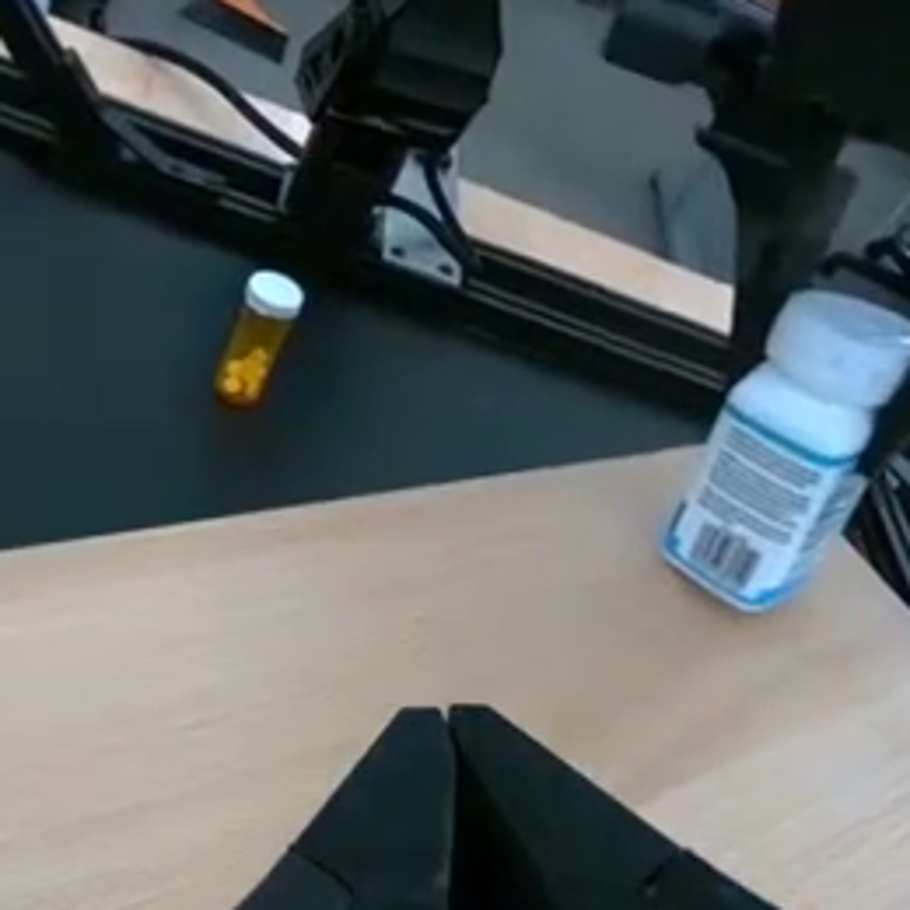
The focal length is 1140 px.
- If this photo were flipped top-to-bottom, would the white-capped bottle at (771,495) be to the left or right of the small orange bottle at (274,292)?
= right
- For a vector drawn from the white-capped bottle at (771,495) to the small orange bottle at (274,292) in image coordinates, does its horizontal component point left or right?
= left
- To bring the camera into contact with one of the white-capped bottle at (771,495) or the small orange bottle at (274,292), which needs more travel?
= the small orange bottle
